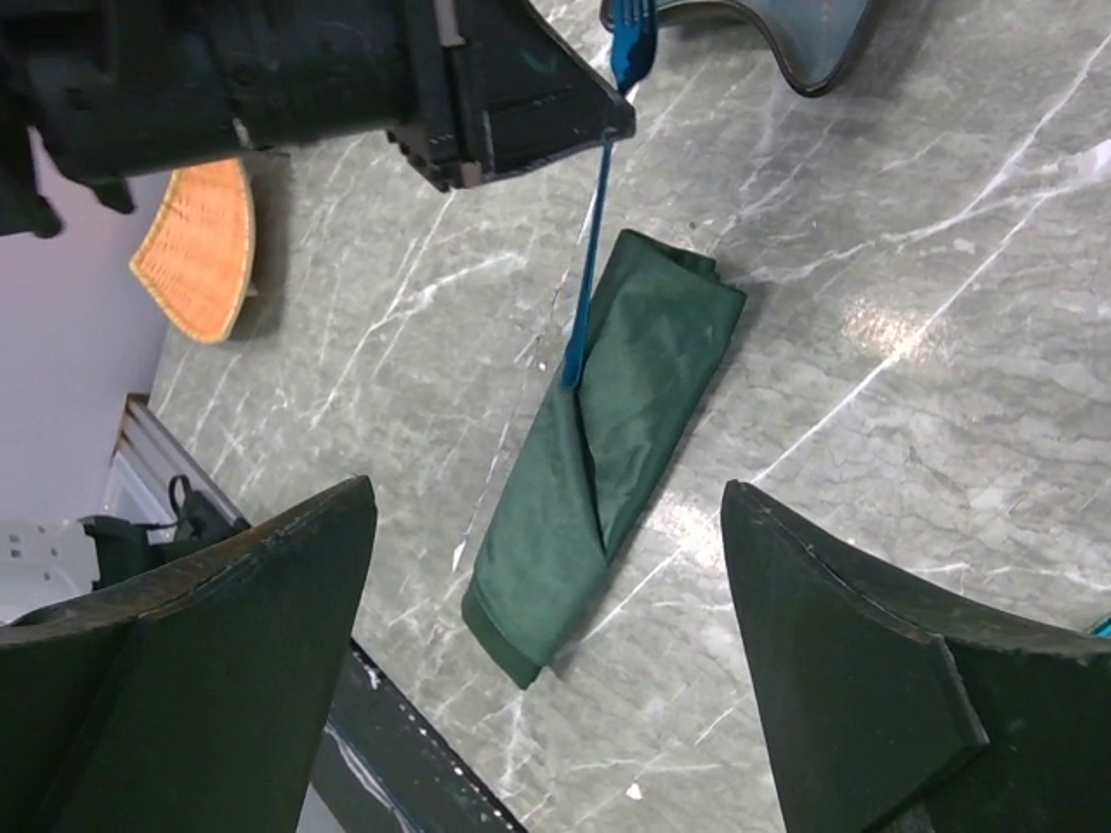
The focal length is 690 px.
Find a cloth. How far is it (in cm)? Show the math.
Location: (599, 443)
Endpoints: (500, 663), (692, 251)
Size in pixels = √((692 - 500)² + (663 - 251)²) = 455 px
Real size ≈ 25.0 cm
Depth = focal length · real size / size in pixels = 690 · 25.0 / 455 = 37.9 cm
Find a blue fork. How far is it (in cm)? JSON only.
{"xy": [631, 51], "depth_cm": 28.0}
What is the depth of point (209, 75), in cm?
19.9
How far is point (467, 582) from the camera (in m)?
0.447
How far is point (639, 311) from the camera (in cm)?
35.3
